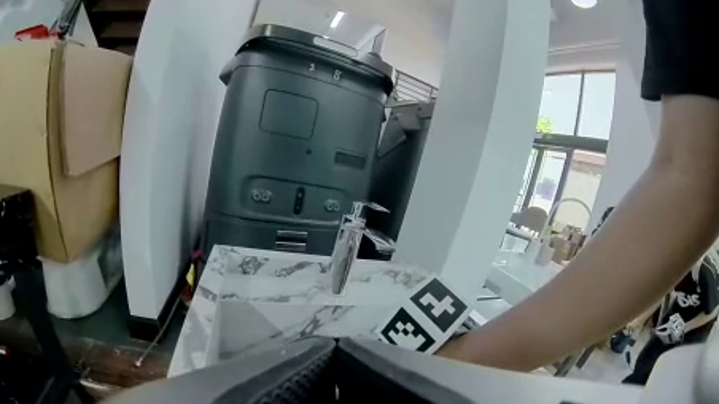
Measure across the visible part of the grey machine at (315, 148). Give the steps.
Actual size ≈ 52.1 cm
Endpoints: (216, 137), (377, 155)
Size in pixels = √((377 - 216)² + (155 - 137)²) = 162 px
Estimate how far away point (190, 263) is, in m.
1.039
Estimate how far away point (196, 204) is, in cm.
104.3
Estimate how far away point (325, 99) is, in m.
0.670
